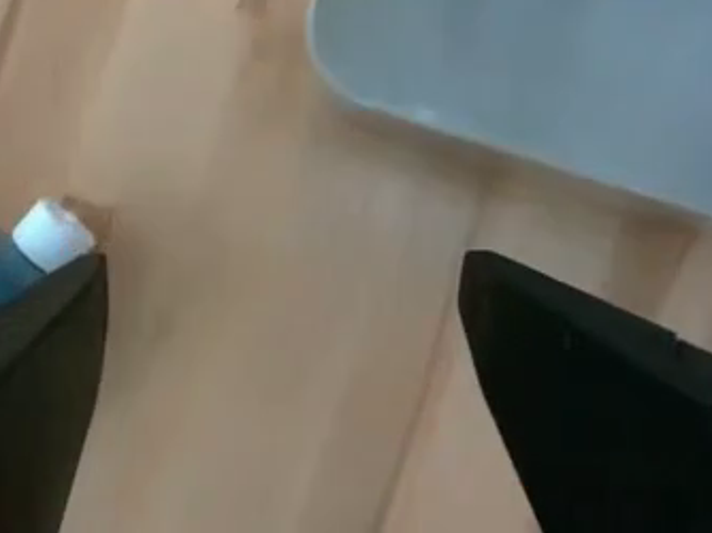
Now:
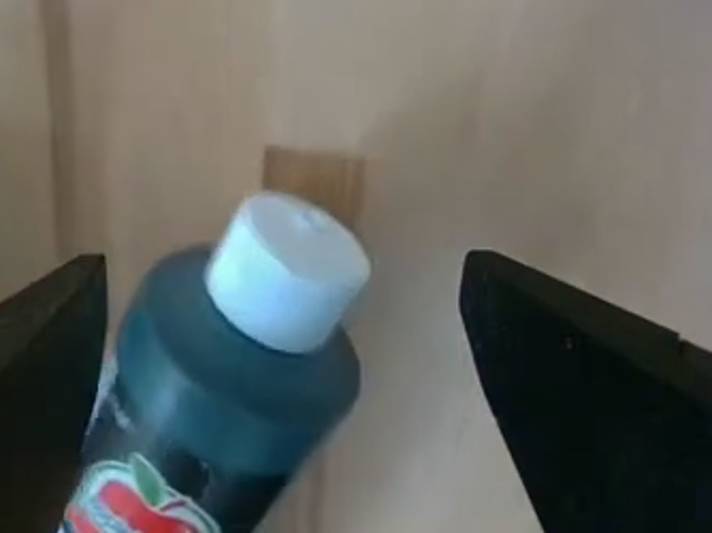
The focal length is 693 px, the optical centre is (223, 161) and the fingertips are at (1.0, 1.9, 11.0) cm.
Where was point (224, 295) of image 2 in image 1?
[19, 236]
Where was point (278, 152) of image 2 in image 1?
[71, 198]
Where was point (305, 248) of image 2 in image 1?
[65, 226]
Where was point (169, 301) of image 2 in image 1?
out of view
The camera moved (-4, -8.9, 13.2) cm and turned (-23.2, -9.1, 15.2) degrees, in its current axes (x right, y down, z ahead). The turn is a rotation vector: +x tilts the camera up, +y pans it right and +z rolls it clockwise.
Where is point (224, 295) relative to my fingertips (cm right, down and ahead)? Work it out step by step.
Match in image 1: (19, 236)
Lens distortion: small
With the camera's turn undone = (19, 236) rotated by (23.2, 9.1, -15.2) degrees = (120, -9)
Shift in y = -9 - 295 = -304 px
Pixels from centre = -9 - 161 = -170 px
Depth = (focal length * move down - pixels from centre * move ahead) / shift = (693 * (-8.9) - (-170) * 13.2) / (-304) = (-6167.7 - (-2244)) / (-304) = -3923.7 / (-304) = 12.9 cm
Right of the camera = (x - centre x) * depth / focal length = (224 - 223) * 12.9 / 693 = 0.0 cm
Down from the camera = (y - centre y) * depth / focal length = (295 - 161) * 12.9 / 693 = 2.5 cm
Offset = (right, down, depth) - fingertips = (0.0, 2.5, 12.9) - (1.0, 1.9, 11.0) = (-1.0, 0.6, 1.9) cm
Between the fingers? no
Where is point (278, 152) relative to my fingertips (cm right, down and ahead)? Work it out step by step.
Match in image 1: (71, 198)
Lens distortion: small
With the camera's turn undone = (71, 198) rotated by (23.2, 9.1, -15.2) degrees = (156, -62)
Shift in y = -62 - 152 = -214 px
Pixels from centre = -62 - 161 = -223 px
Depth = (focal length * move down - pixels from centre * move ahead) / shift = (693 * (-8.9) - (-223) * 13.2) / (-214) = (-6167.7 - (-2943.6)) / (-214) = -3224.1 / (-214) = 15.1 cm
Right of the camera = (x - centre x) * depth / focal length = (278 - 223) * 15.1 / 693 = 1.2 cm
Down from the camera = (y - centre y) * depth / focal length = (152 - 161) * 15.1 / 693 = -0.2 cm
Offset = (right, down, depth) - fingertips = (1.2, -0.2, 15.1) - (1.0, 1.9, 11.0) = (0.2, -2.1, 4.1) cm
Between the fingers? no
